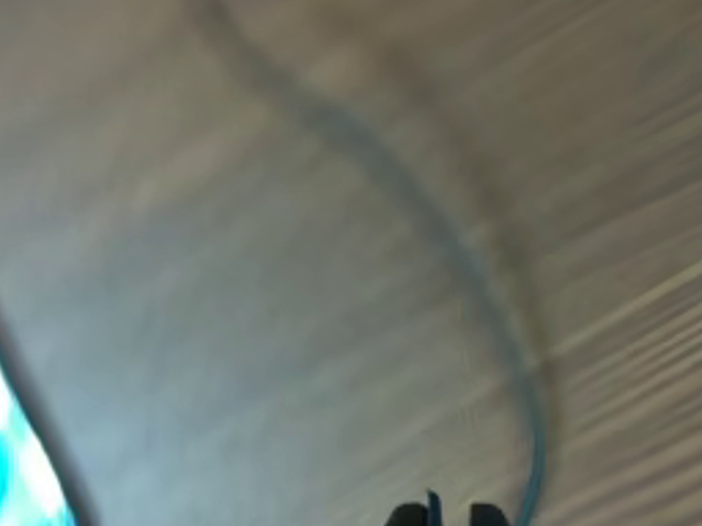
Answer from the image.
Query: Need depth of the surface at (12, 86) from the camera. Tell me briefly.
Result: I'd estimate 0.364 meters.
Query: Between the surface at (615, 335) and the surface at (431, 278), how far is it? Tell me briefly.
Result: approx 0.066 meters
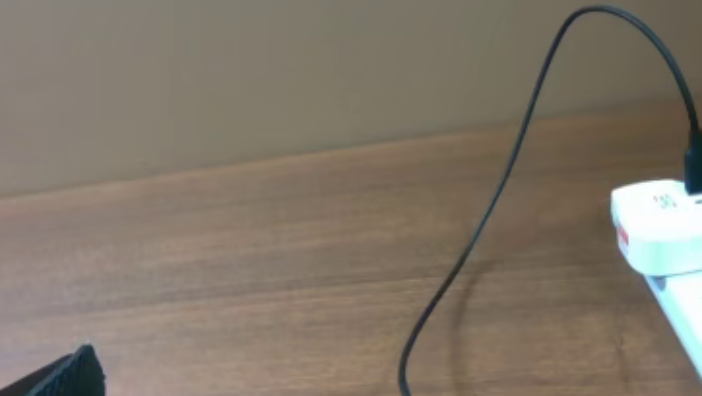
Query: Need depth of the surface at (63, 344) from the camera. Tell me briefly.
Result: I'd estimate 0.460 meters.
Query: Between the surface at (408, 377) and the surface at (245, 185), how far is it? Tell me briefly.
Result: approx 0.317 meters
